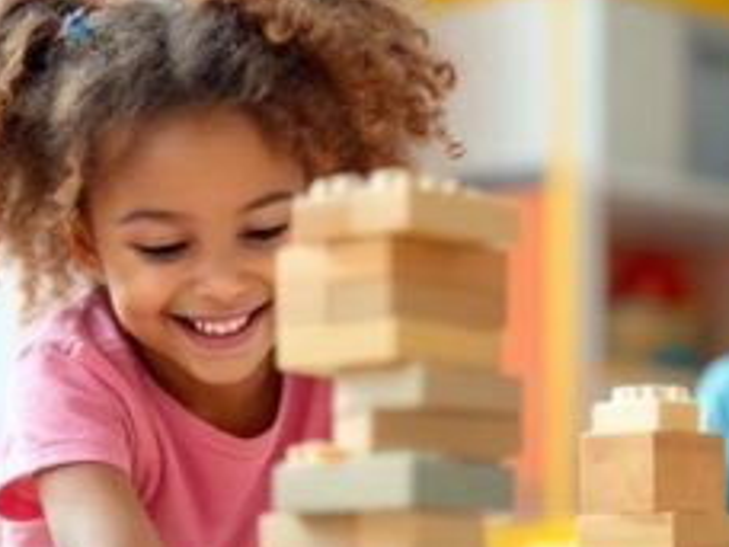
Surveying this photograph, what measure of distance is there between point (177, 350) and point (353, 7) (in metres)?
0.30

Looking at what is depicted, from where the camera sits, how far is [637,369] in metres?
5.05

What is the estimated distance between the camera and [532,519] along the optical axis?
16.1 ft

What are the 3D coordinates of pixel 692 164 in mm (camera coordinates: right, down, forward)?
(623, -206, 5161)

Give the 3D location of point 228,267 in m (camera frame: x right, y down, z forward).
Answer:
(-0.10, 0.00, 2.03)

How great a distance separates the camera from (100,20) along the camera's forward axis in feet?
6.88

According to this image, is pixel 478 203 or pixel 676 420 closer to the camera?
pixel 478 203

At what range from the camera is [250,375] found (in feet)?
7.17

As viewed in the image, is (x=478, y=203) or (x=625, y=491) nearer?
(x=478, y=203)

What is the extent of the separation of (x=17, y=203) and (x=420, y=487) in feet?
2.62

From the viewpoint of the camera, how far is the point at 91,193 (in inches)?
82.3

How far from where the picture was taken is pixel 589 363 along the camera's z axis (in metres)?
4.89

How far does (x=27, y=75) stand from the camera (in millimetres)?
2122

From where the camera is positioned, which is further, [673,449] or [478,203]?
[673,449]

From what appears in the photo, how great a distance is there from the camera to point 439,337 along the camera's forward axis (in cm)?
145

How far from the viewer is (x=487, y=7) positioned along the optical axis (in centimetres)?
507

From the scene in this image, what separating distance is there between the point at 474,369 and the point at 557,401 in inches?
135

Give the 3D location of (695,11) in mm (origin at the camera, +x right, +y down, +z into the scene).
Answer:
(625, -494, 5138)

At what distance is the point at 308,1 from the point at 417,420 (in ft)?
2.31

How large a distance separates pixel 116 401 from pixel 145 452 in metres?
0.05

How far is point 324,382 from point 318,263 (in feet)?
2.53
